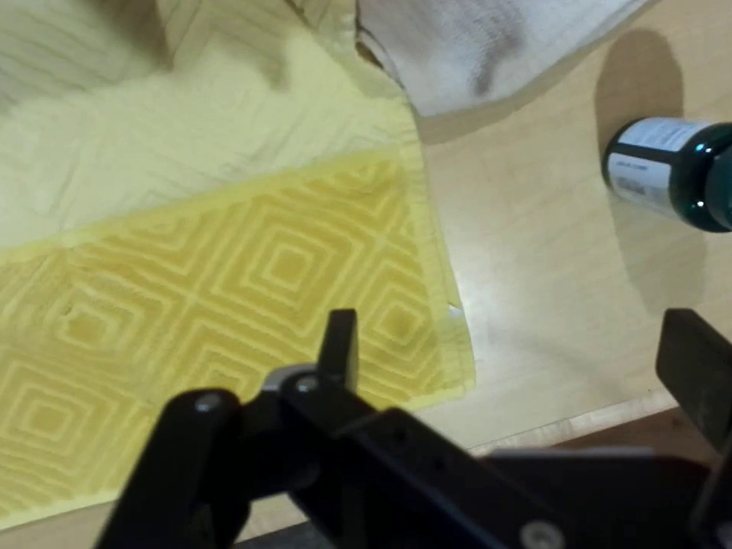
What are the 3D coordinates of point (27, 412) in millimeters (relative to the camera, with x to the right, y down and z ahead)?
(-201, 83, 351)

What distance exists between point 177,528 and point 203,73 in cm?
26.1

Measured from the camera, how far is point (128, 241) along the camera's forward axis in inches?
12.29

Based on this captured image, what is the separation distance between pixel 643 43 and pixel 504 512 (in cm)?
30.9

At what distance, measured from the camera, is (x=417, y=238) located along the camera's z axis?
323mm

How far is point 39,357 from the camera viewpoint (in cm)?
33.8

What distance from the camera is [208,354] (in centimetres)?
32.9

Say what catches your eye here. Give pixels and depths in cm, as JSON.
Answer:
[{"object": "green bottle", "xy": [709, 175], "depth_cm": 22.7}]

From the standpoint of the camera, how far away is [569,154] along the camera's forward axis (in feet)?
1.039

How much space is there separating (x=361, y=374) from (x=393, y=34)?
193 mm

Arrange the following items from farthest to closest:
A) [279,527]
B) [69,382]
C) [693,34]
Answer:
[279,527] > [69,382] > [693,34]

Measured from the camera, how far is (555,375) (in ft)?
1.177

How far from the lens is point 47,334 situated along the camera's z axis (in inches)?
13.11

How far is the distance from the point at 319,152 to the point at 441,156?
0.069 metres

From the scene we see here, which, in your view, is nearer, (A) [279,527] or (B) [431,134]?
(B) [431,134]

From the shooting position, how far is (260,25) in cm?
28.8

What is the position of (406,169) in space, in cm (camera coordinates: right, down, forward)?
(2.2, -5.7, 30.3)
